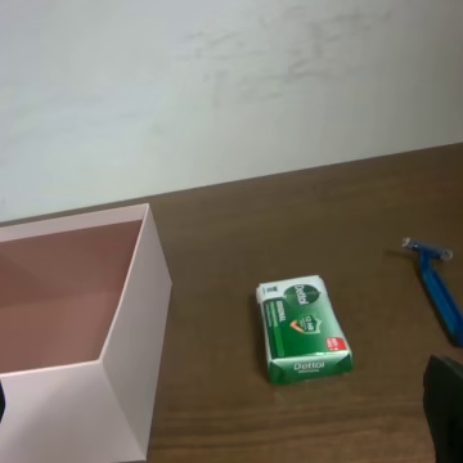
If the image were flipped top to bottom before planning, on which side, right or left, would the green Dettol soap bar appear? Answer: Right
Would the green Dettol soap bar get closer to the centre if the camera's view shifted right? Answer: Yes
